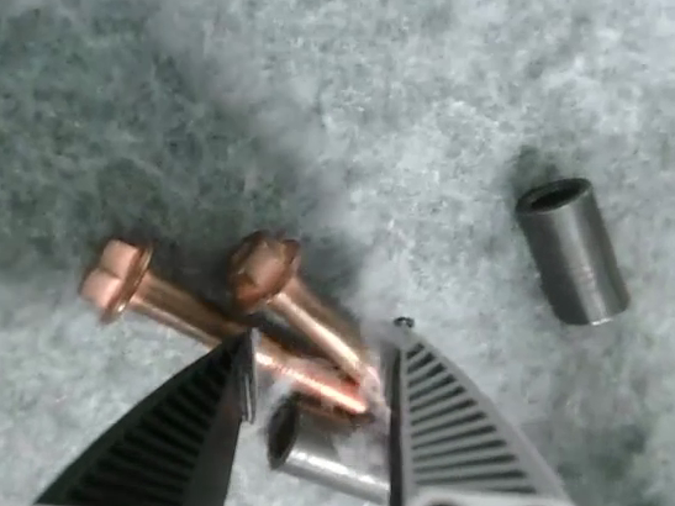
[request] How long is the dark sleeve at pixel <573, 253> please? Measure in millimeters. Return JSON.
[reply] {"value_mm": 37}
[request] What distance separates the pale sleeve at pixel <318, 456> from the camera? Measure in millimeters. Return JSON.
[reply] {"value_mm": 133}
